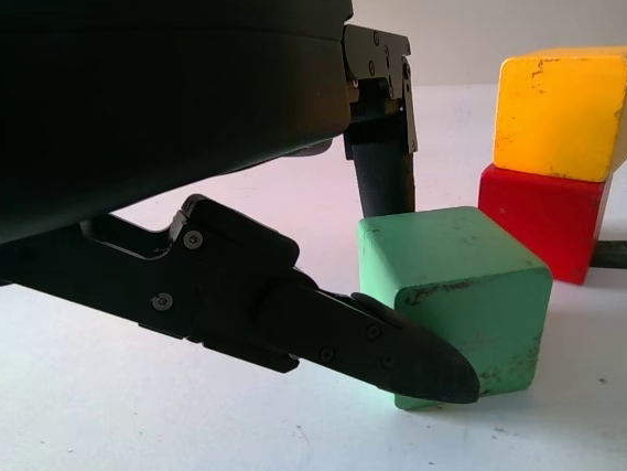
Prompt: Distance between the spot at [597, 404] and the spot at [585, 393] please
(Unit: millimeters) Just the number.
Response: 5

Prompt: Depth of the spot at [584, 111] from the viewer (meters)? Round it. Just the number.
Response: 0.16

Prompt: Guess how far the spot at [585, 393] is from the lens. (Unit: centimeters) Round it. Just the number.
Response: 14

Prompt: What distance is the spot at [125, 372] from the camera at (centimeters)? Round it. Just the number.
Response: 17

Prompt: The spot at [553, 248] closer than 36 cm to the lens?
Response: Yep.

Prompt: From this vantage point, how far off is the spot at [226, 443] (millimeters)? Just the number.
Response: 135

